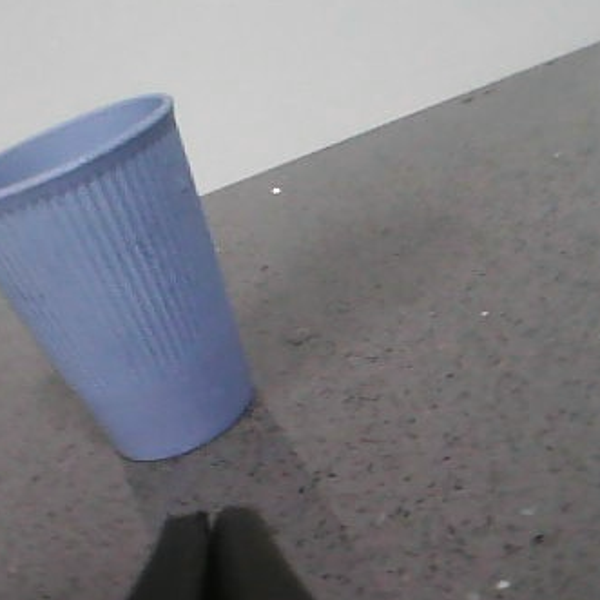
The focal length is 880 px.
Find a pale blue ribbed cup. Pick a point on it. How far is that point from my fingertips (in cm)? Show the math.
Where the fingertips would meet: pixel (222, 577), depth ≈ 11.7 cm
Pale blue ribbed cup: pixel (104, 283), depth ≈ 26.7 cm
Forward = object depth - fingertip depth = 26.7 - 11.7 = 15.0 cm
Right of the fingertips ≈ -3.5 cm
Down from the fingertips ≈ -4.8 cm
Total distance = √(forward² + right² + down²) = √(15.0² + (-3.5)² + (-4.8)²) = 16.1 cm
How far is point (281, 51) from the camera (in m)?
0.545
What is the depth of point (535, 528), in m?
0.212
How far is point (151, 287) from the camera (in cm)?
27.3
